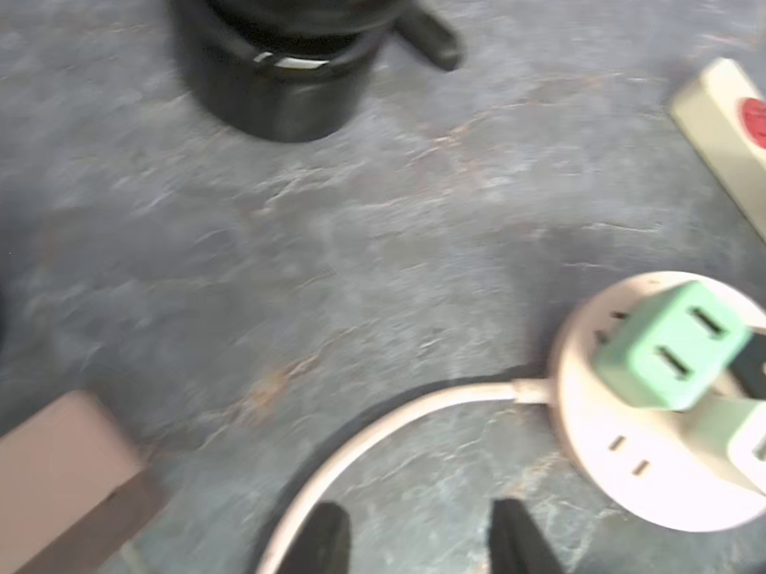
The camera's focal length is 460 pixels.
Along the tool axis, the white plug seen at column 751, row 438 sits beyond the tool tip by 0.053 m.
The lateral correction needed for the white plug seen at column 751, row 438 is to the right.
